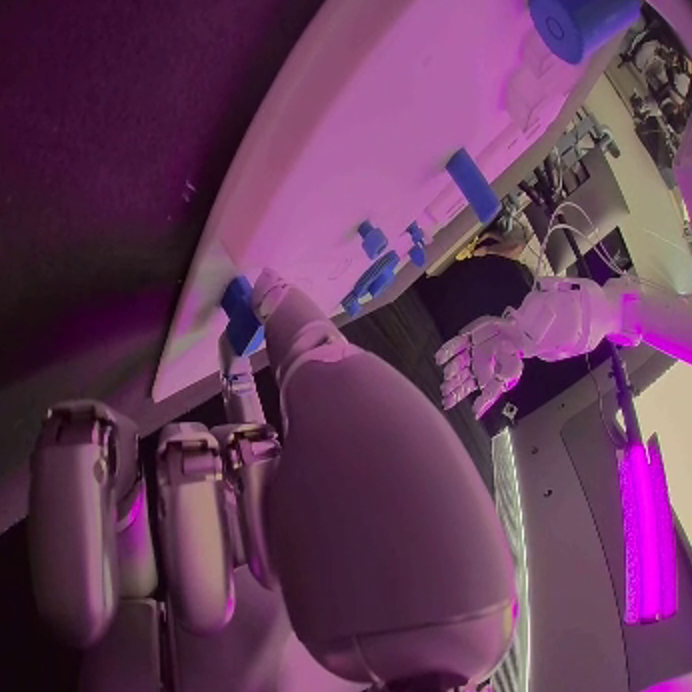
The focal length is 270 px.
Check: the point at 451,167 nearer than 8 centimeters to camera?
no

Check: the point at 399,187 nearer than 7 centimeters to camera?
no

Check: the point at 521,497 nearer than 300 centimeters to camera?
yes

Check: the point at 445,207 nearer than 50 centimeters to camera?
yes

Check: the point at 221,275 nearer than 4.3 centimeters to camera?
no

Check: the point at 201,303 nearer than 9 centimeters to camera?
no

